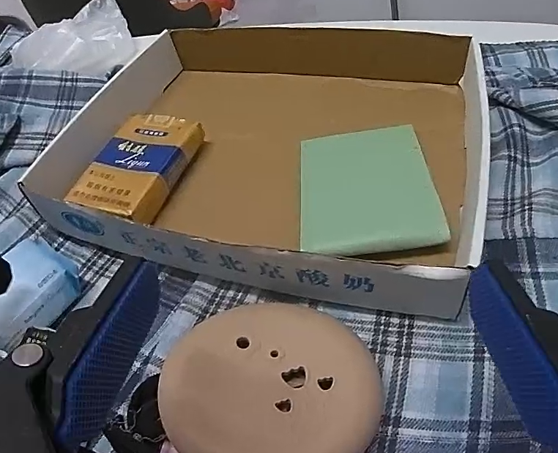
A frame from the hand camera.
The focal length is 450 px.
The camera sees point (1, 155) at a depth of 0.294 metres.
The depth of point (56, 445) is 0.061 metres.
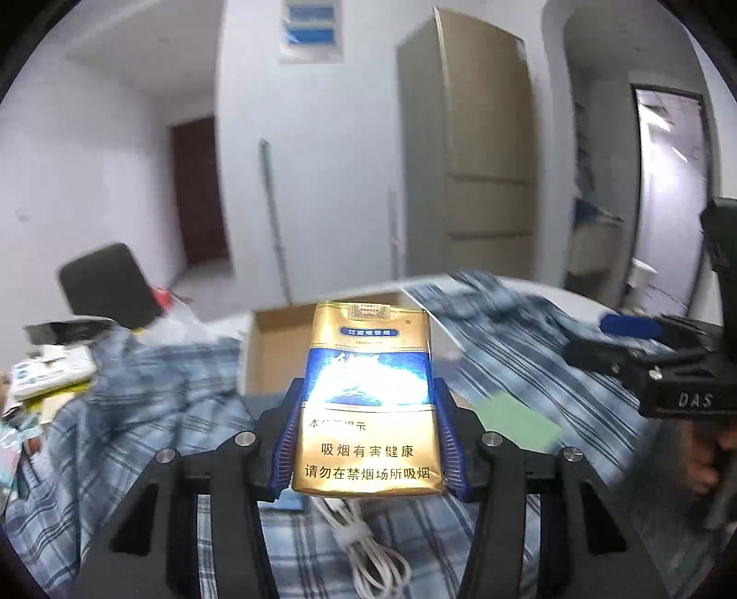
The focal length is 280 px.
The camera sees point (429, 224) at a depth of 1.254 metres.
The depth of point (167, 236) is 2.857 metres.
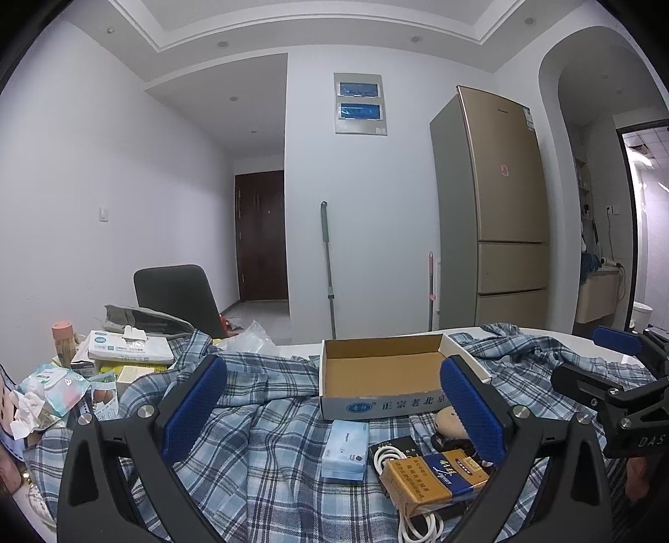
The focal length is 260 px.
The camera sees point (341, 425) at a depth of 0.254 metres.
The depth of point (375, 280) is 1.529 metres.
